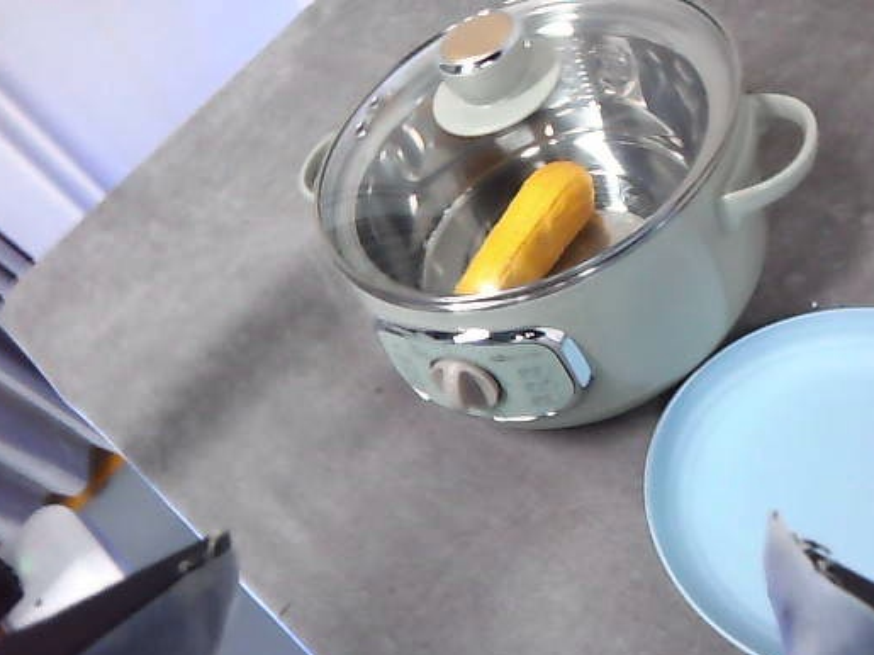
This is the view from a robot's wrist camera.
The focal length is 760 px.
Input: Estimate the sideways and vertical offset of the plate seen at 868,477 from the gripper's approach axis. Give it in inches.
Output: 7.2 inches right; 4.0 inches down
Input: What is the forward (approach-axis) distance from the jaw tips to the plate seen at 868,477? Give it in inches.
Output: about 9.2 inches
